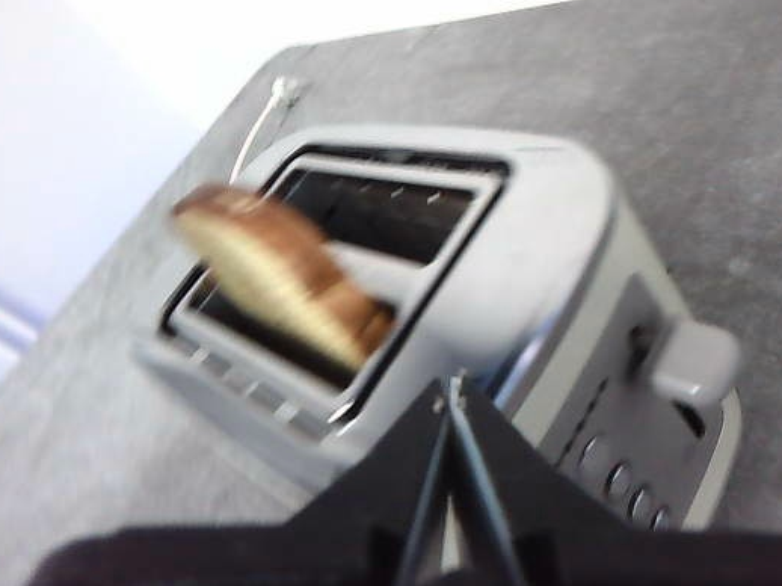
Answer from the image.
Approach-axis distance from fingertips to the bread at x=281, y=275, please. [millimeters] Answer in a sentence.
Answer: The approach depth from the fingertips to the bread at x=281, y=275 is about 116 millimeters.
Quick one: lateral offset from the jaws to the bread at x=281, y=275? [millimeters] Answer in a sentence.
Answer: The lateral move that lines the hand up with the bread at x=281, y=275 is 60 millimeters left.
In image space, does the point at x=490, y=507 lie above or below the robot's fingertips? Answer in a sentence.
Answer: The point at x=490, y=507 appears below the robot's fingertips in the camera image.
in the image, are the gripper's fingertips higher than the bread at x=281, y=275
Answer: No.
